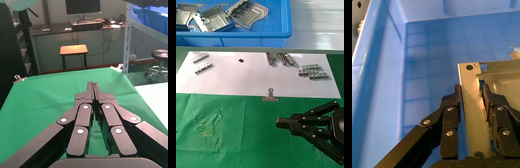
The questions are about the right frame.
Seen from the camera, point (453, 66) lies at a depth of 0.225 metres.
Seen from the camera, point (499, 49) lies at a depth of 0.229 metres.
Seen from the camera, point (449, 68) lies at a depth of 0.224 metres.
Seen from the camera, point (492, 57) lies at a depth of 0.223 metres.
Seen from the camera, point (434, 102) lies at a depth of 0.198 metres.
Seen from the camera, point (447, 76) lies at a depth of 0.216 metres.
